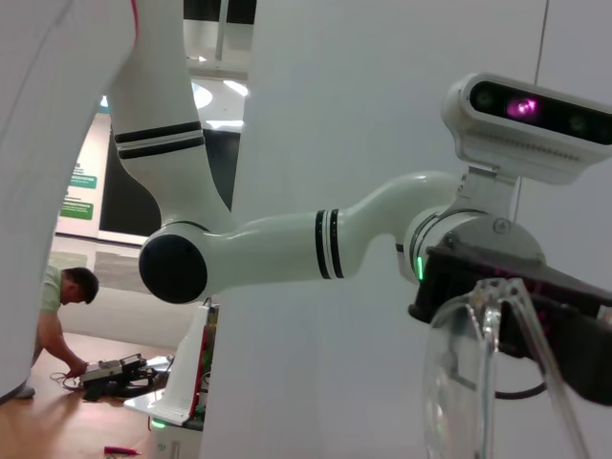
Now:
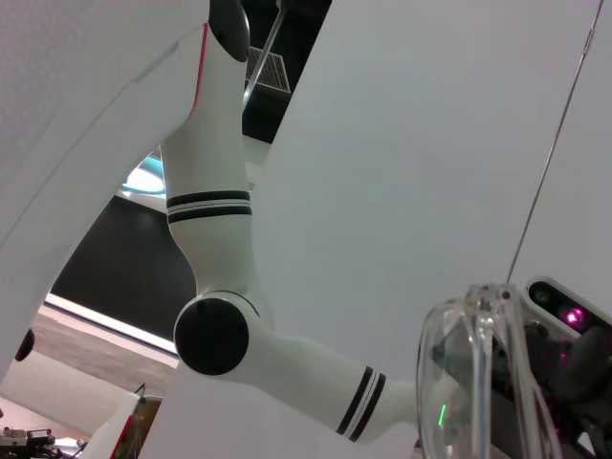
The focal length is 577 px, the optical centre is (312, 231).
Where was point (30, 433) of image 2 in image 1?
[122, 361]
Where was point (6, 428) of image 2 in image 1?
[100, 362]
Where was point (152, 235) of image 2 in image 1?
hidden
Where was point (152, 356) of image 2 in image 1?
hidden
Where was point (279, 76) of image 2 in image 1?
out of view
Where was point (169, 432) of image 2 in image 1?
[231, 340]
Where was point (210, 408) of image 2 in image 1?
[262, 310]
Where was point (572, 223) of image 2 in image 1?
[588, 34]
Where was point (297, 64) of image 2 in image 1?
out of view
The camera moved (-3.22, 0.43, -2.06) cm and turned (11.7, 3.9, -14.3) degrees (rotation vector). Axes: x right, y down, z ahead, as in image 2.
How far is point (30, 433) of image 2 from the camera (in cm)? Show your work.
Same point in image 1: (122, 361)
Lens distortion: small
Without the rotation = (122, 361) rotated by (-11.7, -3.9, 14.3) degrees = (20, 434)
Parallax in x = 20 − 30 = -10 px
Pixels from centre = 20 − 312 = -292 px
Depth = (focal length × move right − pixels from centre × move ahead) / parallax = (577 × (-3.22) − (-292) × (-2.06)) / (-10) = (-1857.94 − 601.52) / (-10) = -2459.46 / (-10) = 245.9 cm
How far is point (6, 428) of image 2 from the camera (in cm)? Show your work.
Same point in image 1: (100, 362)
Lens distortion: small
Without the rotation = (100, 362) rotated by (-11.7, -3.9, 14.3) degrees = (-4, 430)
Parallax in x = -4 − 6 = -10 px
Pixels from centre = -4 − 312 = -316 px
Depth = (focal length × move right − pixels from centre × move ahead) / parallax = (577 × (-3.22) − (-316) × (-2.06)) / (-10) = (-1857.94 − 650.96) / (-10) = -2508.9 / (-10) = 250.9 cm
